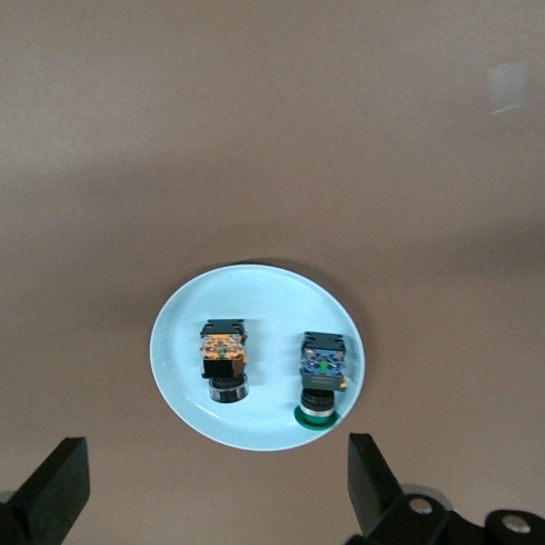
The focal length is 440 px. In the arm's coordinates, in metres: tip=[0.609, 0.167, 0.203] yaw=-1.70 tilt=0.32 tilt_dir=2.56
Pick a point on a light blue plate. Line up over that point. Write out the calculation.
Light blue plate: pixel (279, 303)
Where the gripper would land: (273, 257)
Offset right in the image ≈ 0.006 m
Offset up in the image ≈ -0.041 m
Image right, in the arm's axes = (cos(yaw), sin(yaw)) = (cos(-1.70), sin(-1.70)) = (-0.129, -0.992)
Image up, in the arm's axes = (-sin(yaw), cos(yaw)) = (0.992, -0.129)
Move = offset right * image right + offset up * image up = 0.006 * (-0.129, -0.992) + (-0.041) * (0.992, -0.129) = (-0.041, -0.001) m
Goal = tip + move = (0.609, 0.167) + (-0.041, -0.001) = (0.568, 0.166) m
Distance to move = sqrt((-0.041)^2 + (-0.001)^2) = 0.041 m
Lined up already (within 0.02 m)? 0.041 >= 0.02, so no
